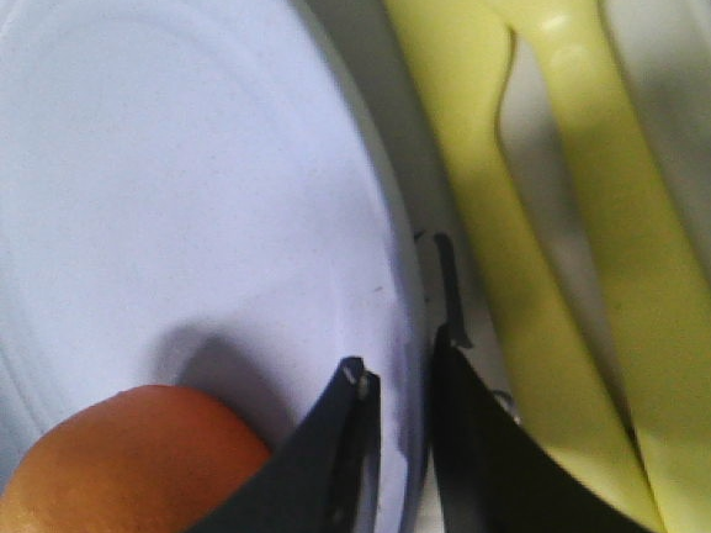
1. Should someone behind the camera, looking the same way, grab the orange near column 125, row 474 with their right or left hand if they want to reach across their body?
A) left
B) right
B)
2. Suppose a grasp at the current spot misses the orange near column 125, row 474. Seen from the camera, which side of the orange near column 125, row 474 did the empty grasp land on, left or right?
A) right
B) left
A)
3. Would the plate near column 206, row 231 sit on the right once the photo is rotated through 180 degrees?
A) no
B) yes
B)
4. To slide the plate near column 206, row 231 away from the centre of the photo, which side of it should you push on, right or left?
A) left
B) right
B)
